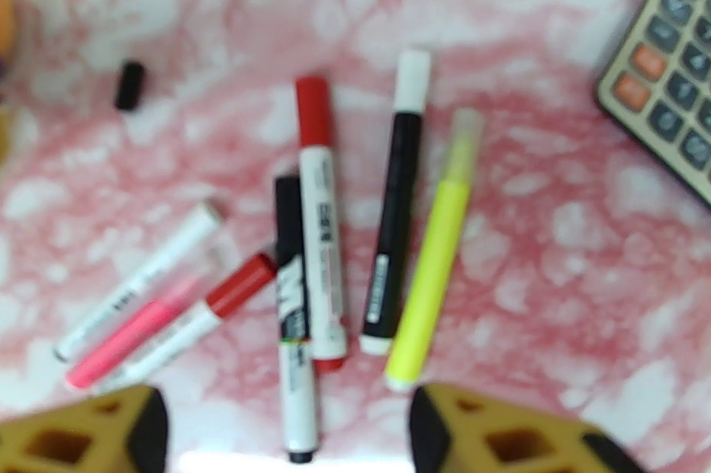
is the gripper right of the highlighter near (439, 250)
No.

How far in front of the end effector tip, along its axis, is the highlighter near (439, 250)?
11.7 centimetres.

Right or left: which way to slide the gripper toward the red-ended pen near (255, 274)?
Left.

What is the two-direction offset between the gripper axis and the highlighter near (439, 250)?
Right 6.4 centimetres, then down 4.8 centimetres.

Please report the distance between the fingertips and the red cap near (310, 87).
18.8 centimetres.

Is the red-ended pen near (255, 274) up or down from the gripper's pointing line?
Down.

